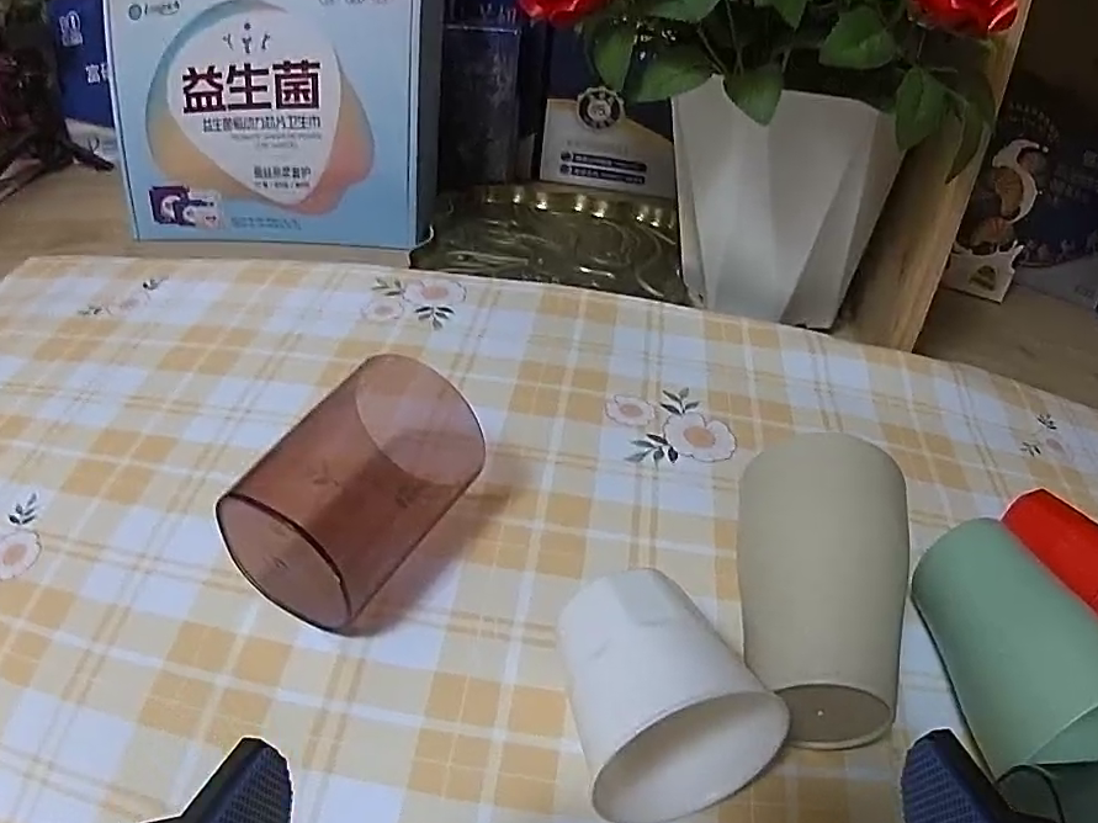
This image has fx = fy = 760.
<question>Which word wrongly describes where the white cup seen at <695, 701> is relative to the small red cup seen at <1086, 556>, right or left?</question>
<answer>right</answer>
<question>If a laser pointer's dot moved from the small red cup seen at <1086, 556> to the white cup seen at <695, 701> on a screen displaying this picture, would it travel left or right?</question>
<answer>left</answer>
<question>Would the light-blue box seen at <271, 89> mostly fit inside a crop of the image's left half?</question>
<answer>yes</answer>
